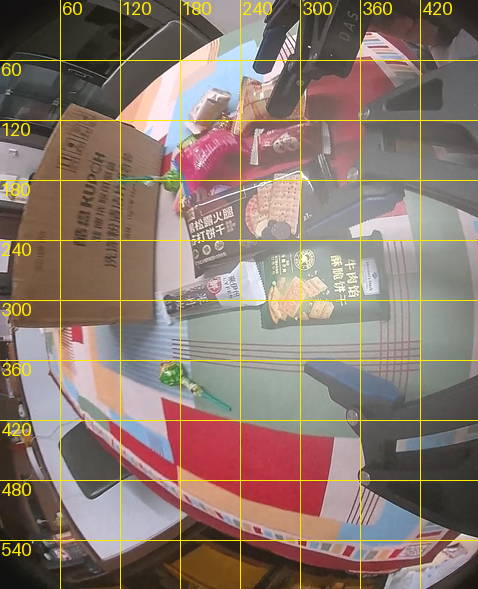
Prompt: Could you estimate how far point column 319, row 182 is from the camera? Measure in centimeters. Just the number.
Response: 12.6

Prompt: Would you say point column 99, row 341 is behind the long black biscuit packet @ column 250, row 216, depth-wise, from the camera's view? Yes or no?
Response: yes

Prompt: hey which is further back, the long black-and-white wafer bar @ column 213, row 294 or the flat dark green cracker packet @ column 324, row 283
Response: long black-and-white wafer bar

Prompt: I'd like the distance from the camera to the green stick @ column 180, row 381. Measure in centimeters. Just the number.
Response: 18.9

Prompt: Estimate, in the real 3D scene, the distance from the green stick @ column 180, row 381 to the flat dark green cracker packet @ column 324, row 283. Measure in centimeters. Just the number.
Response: 14.9

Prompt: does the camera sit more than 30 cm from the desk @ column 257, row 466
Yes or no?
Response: no

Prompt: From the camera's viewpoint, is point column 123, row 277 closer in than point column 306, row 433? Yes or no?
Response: no

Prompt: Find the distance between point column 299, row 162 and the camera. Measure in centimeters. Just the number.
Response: 14.6

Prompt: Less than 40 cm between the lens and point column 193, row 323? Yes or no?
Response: yes

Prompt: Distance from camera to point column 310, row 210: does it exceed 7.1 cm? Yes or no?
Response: yes

